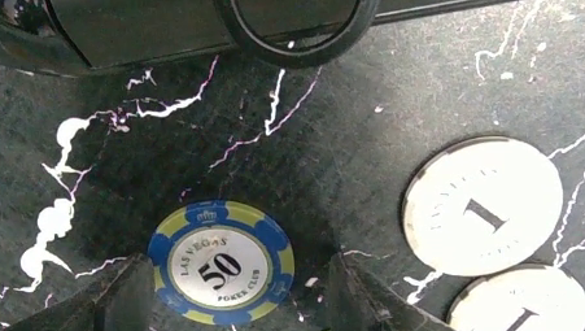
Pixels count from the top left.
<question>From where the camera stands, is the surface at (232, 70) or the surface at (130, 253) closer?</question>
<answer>It's the surface at (232, 70).</answer>
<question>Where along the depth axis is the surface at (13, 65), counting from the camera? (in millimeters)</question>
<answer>Around 110mm.</answer>
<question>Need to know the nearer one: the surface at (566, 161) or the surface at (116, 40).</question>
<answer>The closer one is the surface at (116, 40).</answer>
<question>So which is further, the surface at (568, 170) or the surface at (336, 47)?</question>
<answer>The surface at (568, 170) is deeper.</answer>
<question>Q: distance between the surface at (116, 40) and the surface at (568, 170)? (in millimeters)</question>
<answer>Approximately 111mm.</answer>
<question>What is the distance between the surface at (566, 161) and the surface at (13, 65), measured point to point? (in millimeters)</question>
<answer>Roughly 128mm.</answer>
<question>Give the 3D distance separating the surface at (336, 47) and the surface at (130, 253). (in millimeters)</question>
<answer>Somewhere around 84mm.</answer>
